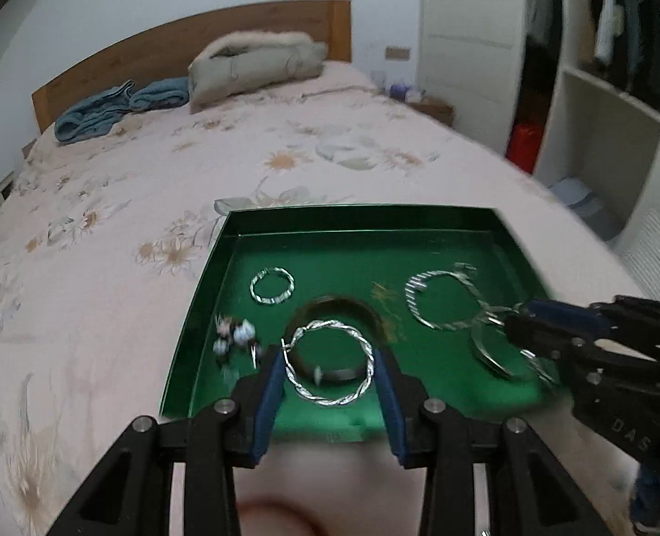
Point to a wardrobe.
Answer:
(611, 119)

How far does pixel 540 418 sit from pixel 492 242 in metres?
0.201

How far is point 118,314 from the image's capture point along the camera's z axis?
224 millimetres

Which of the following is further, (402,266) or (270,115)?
(270,115)

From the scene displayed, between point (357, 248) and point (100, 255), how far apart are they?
1.111 feet

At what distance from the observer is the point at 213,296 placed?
0.234 metres

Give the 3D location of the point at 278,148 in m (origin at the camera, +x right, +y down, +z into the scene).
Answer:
(-0.096, -0.225, 0.493)

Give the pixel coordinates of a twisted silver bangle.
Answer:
(334,396)

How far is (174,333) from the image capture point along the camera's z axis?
0.699 feet

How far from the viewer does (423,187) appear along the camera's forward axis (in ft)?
1.246

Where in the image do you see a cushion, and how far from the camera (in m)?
(251, 66), 0.802 m

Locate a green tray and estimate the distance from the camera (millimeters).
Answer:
(427, 221), 296 millimeters

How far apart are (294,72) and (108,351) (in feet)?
3.433

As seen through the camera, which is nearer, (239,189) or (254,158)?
(239,189)

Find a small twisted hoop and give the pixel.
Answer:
[272, 285]

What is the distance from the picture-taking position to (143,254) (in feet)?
0.944

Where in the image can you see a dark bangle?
(371, 318)

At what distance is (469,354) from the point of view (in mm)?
195

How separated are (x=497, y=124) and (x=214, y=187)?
1299mm

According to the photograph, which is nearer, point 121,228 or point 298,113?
point 121,228

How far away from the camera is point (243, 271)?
26.5 cm

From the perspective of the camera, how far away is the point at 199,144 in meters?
0.566

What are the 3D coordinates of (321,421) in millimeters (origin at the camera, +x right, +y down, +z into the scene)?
(-6, 99, 165)
